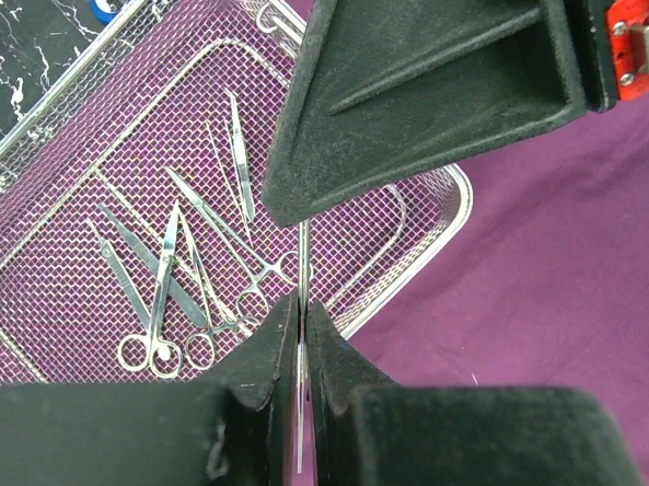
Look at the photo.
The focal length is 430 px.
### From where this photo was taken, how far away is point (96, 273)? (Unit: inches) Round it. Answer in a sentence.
In this image, the depth of point (96, 273) is roughly 13 inches.

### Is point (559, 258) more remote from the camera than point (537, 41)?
Yes

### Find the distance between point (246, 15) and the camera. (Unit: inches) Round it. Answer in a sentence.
From the viewpoint of this photo, point (246, 15) is 13 inches away.

